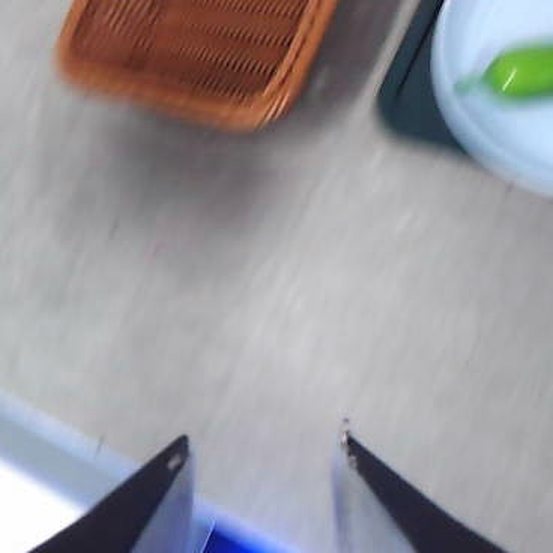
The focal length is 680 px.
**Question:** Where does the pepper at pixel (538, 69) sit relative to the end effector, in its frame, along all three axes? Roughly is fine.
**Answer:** right 0.15 metres / up 0.07 metres / forward 0.27 metres

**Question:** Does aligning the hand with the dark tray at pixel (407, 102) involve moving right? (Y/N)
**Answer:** Y

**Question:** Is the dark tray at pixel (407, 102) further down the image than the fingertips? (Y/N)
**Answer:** N

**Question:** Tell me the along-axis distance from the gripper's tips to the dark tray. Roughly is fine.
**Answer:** approximately 0.33 metres

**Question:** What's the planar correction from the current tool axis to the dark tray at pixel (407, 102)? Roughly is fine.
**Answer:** right 0.09 metres / up 0.05 metres

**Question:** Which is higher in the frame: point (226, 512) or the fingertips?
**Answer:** the fingertips

